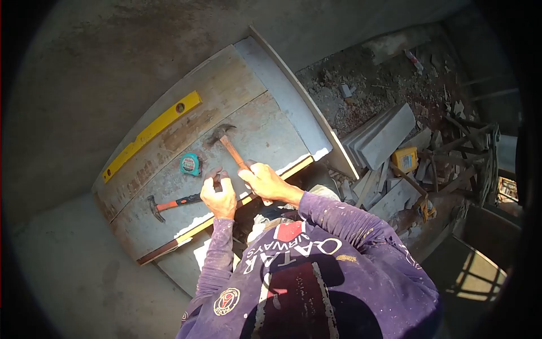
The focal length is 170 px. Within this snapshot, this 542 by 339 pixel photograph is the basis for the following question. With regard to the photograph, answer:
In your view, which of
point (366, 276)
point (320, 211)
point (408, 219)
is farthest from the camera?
point (408, 219)

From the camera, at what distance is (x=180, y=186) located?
53.1 cm

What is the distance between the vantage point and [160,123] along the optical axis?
48.2 centimetres

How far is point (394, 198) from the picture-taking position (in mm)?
1234

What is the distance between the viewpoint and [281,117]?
494 millimetres

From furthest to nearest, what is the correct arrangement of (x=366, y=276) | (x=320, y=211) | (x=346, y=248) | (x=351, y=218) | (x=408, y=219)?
1. (x=408, y=219)
2. (x=320, y=211)
3. (x=351, y=218)
4. (x=346, y=248)
5. (x=366, y=276)

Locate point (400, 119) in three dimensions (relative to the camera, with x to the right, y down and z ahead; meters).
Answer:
(0.968, -0.335, 0.923)

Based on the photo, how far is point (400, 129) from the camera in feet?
3.076

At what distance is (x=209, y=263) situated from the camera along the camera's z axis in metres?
0.371

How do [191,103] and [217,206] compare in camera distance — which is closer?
[217,206]

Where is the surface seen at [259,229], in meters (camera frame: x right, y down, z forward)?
(-0.020, 0.216, 0.568)

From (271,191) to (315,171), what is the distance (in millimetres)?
480

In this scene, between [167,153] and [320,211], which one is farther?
[167,153]

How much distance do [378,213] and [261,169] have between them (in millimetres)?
1322

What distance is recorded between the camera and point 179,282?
0.708 meters

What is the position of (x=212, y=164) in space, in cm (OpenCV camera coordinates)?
(-16.0, -0.4, 51.6)

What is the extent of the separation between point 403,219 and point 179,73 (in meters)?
2.252

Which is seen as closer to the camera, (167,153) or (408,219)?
(167,153)

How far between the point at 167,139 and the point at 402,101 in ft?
6.173

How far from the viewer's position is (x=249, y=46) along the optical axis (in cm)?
46.5

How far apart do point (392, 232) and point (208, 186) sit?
16.78 inches

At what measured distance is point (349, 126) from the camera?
129.8 cm

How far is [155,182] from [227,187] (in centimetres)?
32.0
